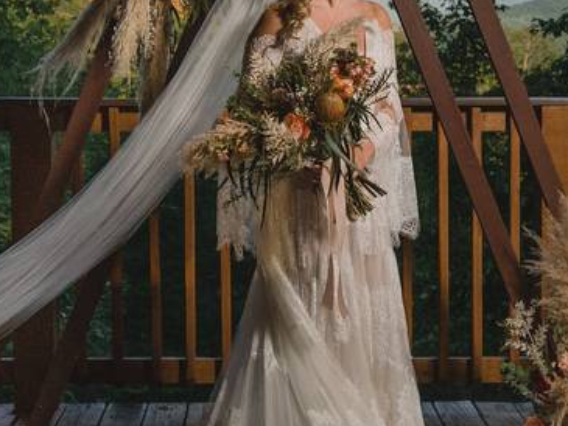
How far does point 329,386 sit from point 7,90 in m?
8.13

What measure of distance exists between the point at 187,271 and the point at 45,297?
1060mm

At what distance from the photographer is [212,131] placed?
3013 millimetres

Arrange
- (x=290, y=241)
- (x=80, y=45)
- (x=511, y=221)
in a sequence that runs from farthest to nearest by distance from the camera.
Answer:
1. (x=511, y=221)
2. (x=80, y=45)
3. (x=290, y=241)

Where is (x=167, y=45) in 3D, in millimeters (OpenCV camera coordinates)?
(-350, -503, 3683)

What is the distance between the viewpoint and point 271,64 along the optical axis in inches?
124

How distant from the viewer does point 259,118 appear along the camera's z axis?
2994 millimetres

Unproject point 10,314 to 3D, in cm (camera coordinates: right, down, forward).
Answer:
(-79, 29, 360)

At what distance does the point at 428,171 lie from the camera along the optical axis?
29.0 feet

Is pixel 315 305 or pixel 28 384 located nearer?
pixel 315 305

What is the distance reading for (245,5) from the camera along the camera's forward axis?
3.64 metres

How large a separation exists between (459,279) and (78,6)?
4288 mm

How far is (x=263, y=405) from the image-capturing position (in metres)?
2.99

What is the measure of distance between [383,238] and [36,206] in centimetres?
122

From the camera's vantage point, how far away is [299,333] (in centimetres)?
301

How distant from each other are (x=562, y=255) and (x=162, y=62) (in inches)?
53.1

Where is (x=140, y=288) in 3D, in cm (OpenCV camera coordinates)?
(-108, 57, 938)

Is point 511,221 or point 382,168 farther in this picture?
point 511,221

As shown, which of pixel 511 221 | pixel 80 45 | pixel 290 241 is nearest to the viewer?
pixel 290 241

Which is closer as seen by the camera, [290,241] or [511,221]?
[290,241]

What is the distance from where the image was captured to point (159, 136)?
11.9ft

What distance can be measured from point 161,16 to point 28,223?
0.98m

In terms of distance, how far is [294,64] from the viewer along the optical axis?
2.97 meters
